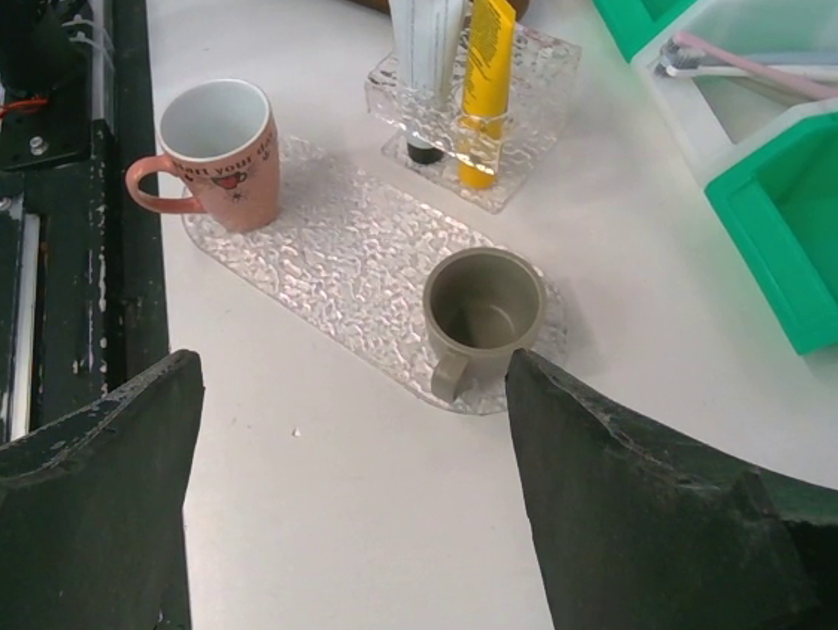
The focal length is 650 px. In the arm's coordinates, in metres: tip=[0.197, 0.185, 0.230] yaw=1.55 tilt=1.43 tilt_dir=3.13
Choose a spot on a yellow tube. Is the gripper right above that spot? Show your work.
Yellow tube: at (488, 52)
Where the gripper would land: (399, 537)
Offset right in the picture ~ 0.062 m
Offset up in the picture ~ 0.230 m
Picture right, in the arm's axes = (cos(yaw), sin(yaw)) = (cos(1.55), sin(1.55)) = (0.021, 1.000)
Picture up, in the arm's axes = (-sin(yaw), cos(yaw)) = (-1.000, 0.021)
Move = offset right * picture right + offset up * picture up = 0.062 * (0.021, 1.000) + 0.230 * (-1.000, 0.021) = (-0.229, 0.067) m
Goal = tip + move = (0.197, 0.185) + (-0.229, 0.067) = (-0.032, 0.252) m
Length of the move = sqrt((-0.229)**2 + 0.067**2) = 0.239 m
Lined up (within 0.02 m)? 0.239 >= 0.02, so no
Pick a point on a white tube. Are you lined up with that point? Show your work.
White tube: at (425, 8)
Where the gripper would land: (399, 537)
Offset right in the picture ~ 0.030 m
Offset up in the picture ~ 0.260 m
Picture right, in the arm's axes = (cos(yaw), sin(yaw)) = (cos(1.55), sin(1.55)) = (0.021, 1.000)
Picture up, in the arm's axes = (-sin(yaw), cos(yaw)) = (-1.000, 0.021)
Move = offset right * picture right + offset up * picture up = 0.030 * (0.021, 1.000) + 0.260 * (-1.000, 0.021) = (-0.259, 0.035) m
Goal = tip + move = (0.197, 0.185) + (-0.259, 0.035) = (-0.062, 0.220) m
Length of the move = sqrt((-0.259)**2 + 0.035**2) = 0.261 m
Lined up (within 0.02 m)? 0.261 >= 0.02, so no
